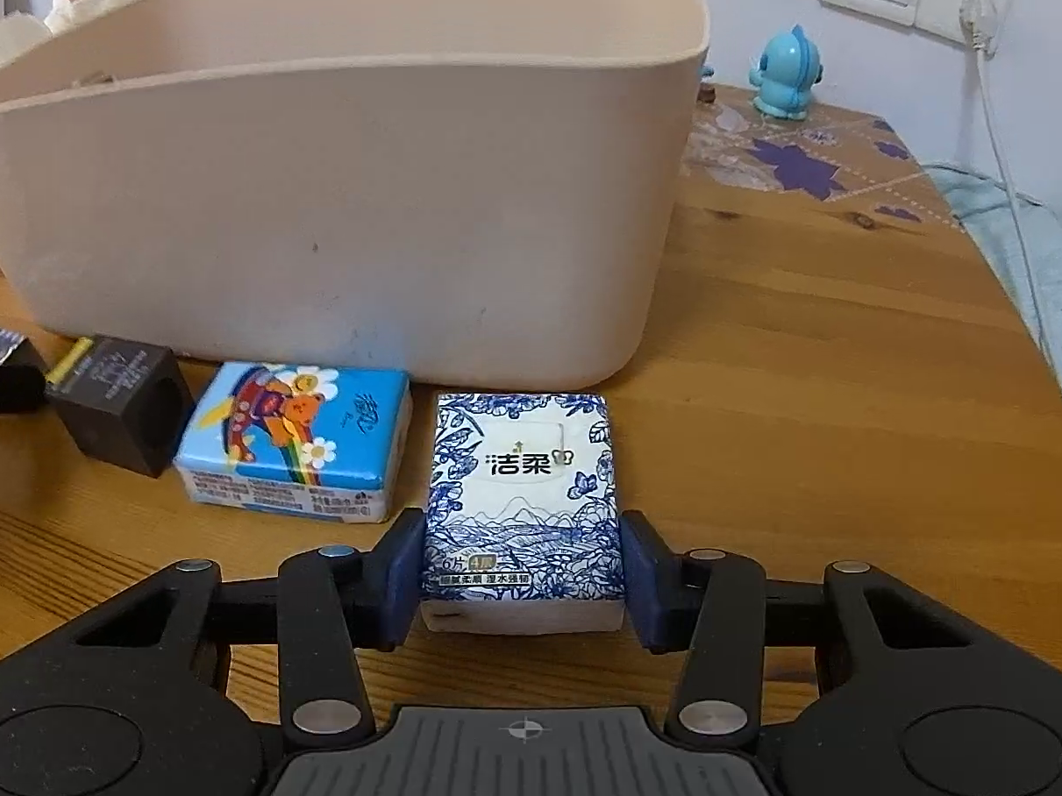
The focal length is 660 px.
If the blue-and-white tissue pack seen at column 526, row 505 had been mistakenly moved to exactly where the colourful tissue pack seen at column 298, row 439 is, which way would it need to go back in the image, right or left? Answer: Right
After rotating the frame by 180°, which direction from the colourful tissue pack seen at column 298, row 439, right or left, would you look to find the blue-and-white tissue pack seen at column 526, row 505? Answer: Left
